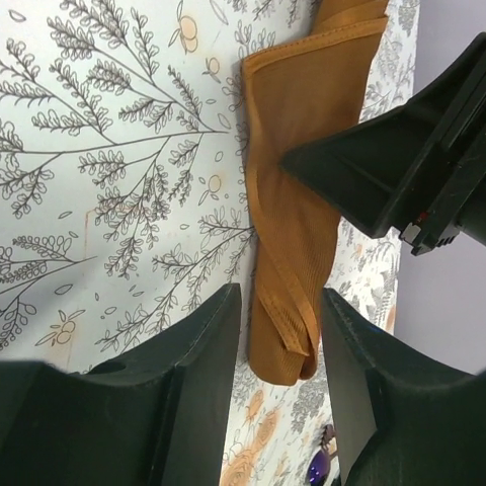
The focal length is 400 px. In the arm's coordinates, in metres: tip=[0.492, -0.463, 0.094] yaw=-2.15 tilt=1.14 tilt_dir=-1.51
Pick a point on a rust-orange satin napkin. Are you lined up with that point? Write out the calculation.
Rust-orange satin napkin: at (305, 85)
Where the gripper would land, going straight down: (158, 265)
Offset right in the image ≈ 0.098 m
Offset up in the image ≈ 0.082 m
Image right, in the arm's axes = (cos(yaw), sin(yaw)) = (cos(-2.15), sin(-2.15)) = (-0.547, -0.837)
Image up, in the arm's axes = (-sin(yaw), cos(yaw)) = (0.837, -0.547)
Move = offset right × image right + offset up × image up = 0.098 × (-0.547, -0.837) + 0.082 × (0.837, -0.547) = (0.015, -0.127) m
New position = tip + move = (0.492, -0.463) + (0.015, -0.127) = (0.507, -0.590) m
Distance to move = √(0.015² + (-0.127)²) = 0.128 m
Lined up (within 0.02 m)? 0.128 ≥ 0.02, so no
